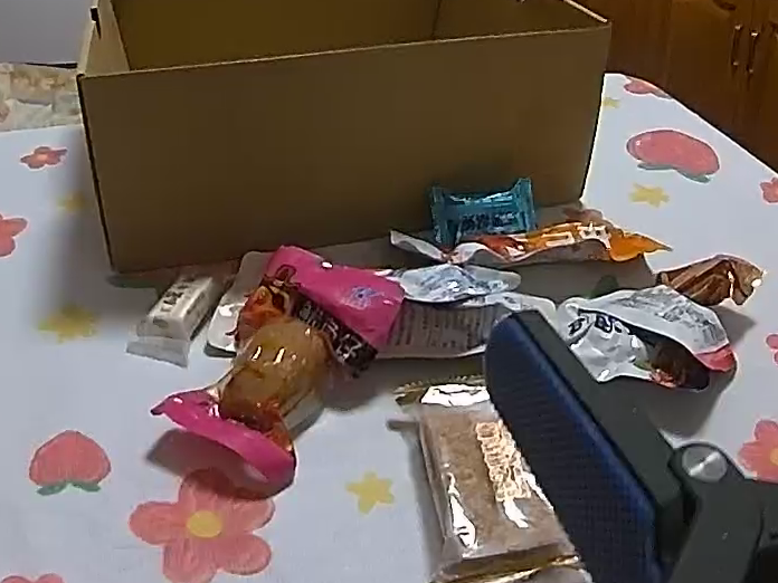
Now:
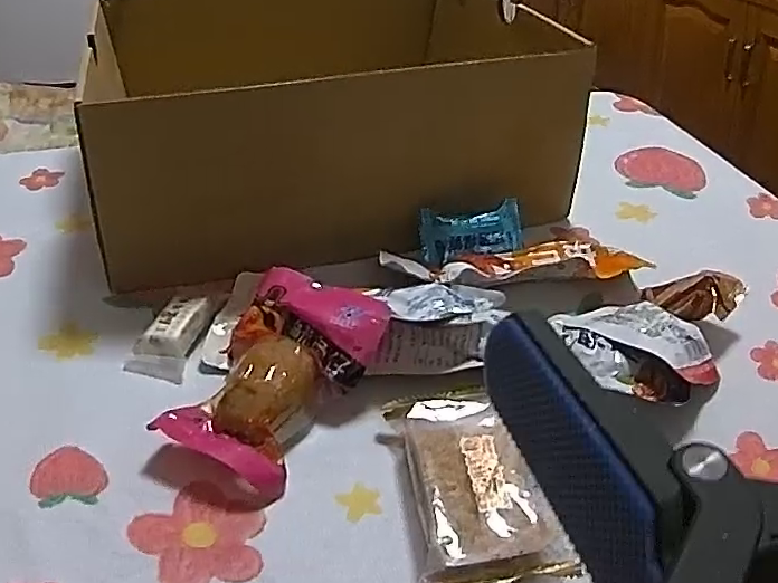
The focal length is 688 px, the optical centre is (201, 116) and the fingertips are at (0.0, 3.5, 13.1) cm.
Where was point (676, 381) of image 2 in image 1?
[695, 367]
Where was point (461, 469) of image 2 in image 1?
[477, 456]
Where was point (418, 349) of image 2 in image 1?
[431, 331]
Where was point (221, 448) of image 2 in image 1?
[229, 433]
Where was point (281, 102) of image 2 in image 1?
[288, 76]
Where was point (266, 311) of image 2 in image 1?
[275, 291]
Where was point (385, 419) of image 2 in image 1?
[397, 404]
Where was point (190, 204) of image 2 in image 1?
[196, 181]
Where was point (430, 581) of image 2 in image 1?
[446, 573]
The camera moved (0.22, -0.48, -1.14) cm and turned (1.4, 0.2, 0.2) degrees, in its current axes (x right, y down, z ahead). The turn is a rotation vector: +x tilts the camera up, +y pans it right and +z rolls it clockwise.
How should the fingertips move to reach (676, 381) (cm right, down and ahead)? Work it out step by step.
Same point in image 1: (695, 367)
Lens distortion: too large to triangulate
Estimated depth ≈ 24.6 cm
Right of the camera ≈ 22.2 cm
Down from the camera ≈ 12.4 cm
From the fingertips = (right, down, depth) - fingertips = (22.2, 12.4, 24.6) - (0.0, 3.5, 13.1) = (22.2, 8.9, 11.5) cm
Is that point where the fingertips would close? no
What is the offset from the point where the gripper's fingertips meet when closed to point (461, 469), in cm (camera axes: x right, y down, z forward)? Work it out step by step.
Same point in image 1: (477, 456)
Lens distortion: too large to triangulate
Estimated depth ≈ 23.3 cm
Right of the camera ≈ 10.3 cm
Down from the camera ≈ 14.0 cm
From the fingertips = (right, down, depth) - fingertips = (10.3, 14.0, 23.3) - (0.0, 3.5, 13.1) = (10.3, 10.5, 10.2) cm
Is that point where the fingertips would close? no
